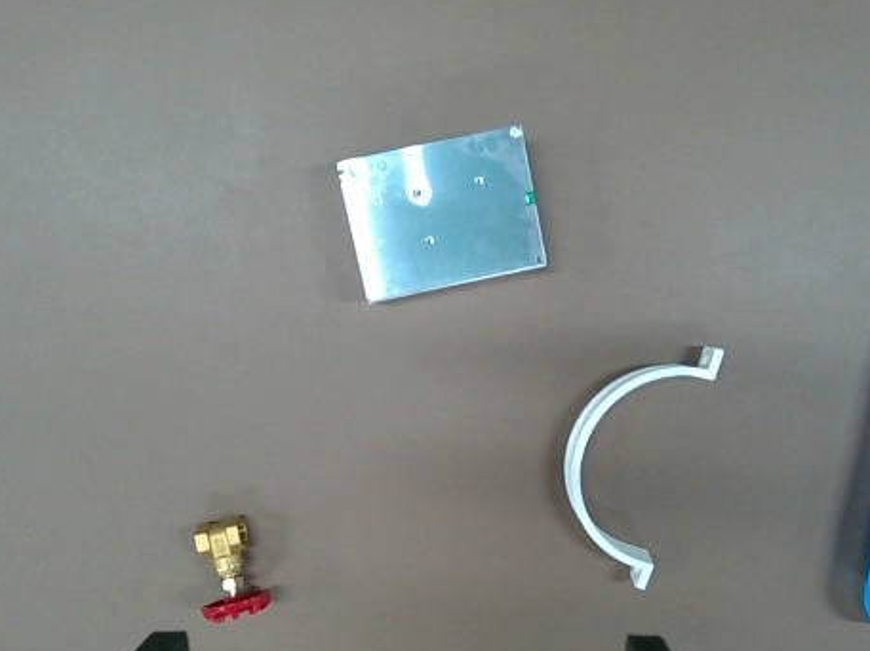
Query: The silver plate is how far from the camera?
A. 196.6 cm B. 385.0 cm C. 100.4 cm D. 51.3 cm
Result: D
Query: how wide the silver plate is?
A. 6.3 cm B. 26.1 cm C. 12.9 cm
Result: C
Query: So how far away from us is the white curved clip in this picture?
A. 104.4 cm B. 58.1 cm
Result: B
